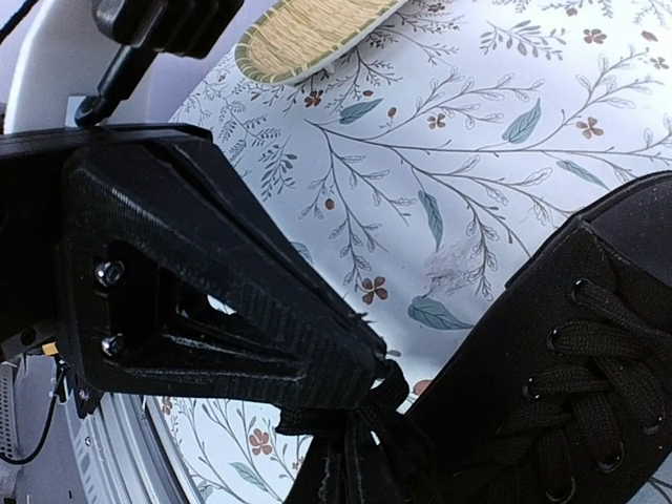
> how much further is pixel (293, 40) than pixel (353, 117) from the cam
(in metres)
0.068 m
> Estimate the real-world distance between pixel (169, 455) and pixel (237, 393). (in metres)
0.188 m
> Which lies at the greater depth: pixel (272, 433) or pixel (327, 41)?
pixel (327, 41)
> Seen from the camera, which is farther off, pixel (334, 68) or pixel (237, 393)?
pixel (334, 68)
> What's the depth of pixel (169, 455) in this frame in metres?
0.201 m
